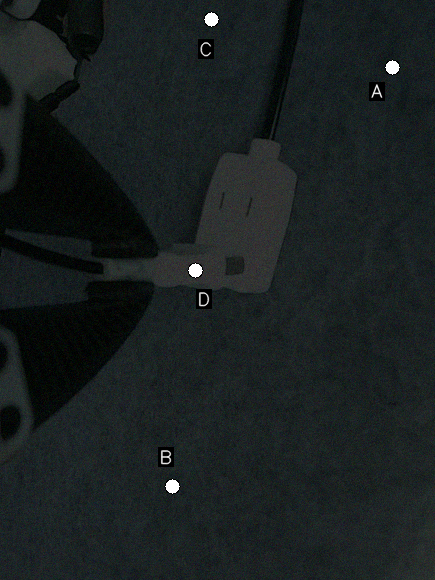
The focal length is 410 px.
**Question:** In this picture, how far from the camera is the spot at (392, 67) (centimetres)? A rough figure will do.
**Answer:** 13

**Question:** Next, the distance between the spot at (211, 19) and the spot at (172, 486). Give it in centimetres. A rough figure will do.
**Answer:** 21

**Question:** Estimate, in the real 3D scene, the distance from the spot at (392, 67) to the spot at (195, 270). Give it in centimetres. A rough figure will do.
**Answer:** 9

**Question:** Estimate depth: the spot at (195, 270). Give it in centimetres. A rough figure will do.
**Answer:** 13

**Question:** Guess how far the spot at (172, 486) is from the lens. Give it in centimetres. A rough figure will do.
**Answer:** 19

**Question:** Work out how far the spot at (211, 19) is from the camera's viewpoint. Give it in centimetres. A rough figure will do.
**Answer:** 17

